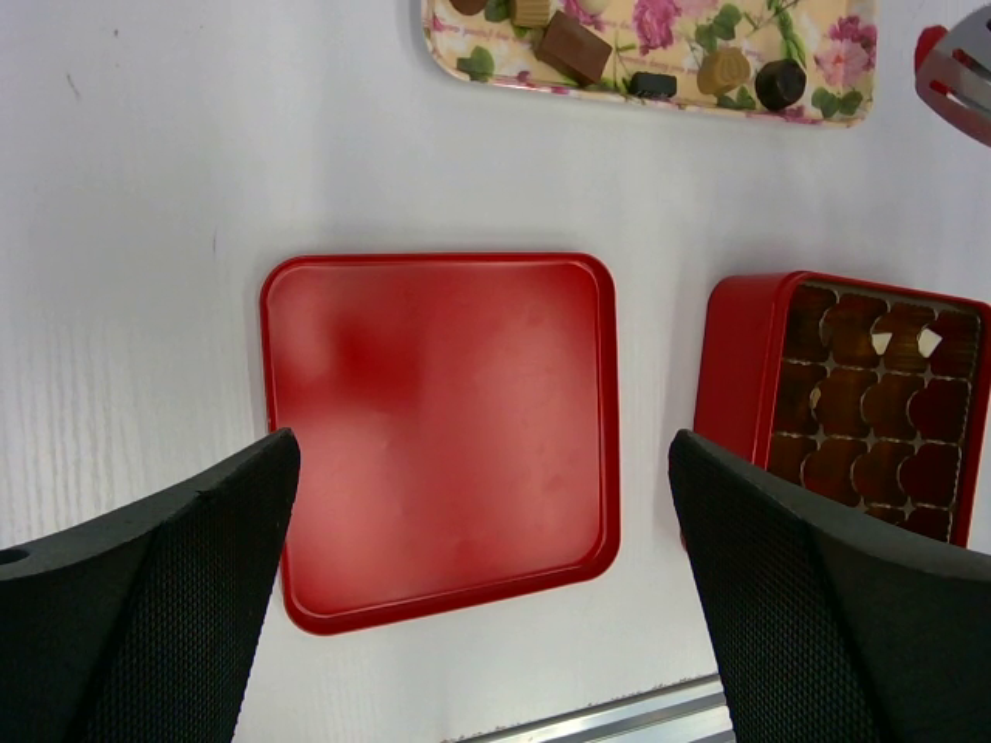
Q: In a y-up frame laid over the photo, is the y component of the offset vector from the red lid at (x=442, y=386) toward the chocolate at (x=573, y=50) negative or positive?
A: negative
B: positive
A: B
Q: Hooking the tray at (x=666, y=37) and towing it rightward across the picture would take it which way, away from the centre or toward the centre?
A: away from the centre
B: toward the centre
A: A
